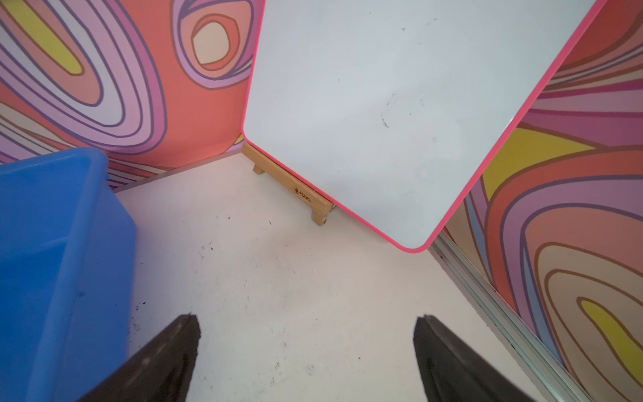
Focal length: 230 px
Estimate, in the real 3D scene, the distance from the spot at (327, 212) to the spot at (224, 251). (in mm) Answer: 169 mm.
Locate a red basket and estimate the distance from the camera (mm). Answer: No red basket visible.
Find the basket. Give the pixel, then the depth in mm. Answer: (52, 243), 351 mm
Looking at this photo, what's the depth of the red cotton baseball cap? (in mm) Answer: Not in frame.
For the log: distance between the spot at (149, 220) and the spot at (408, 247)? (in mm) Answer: 408 mm.
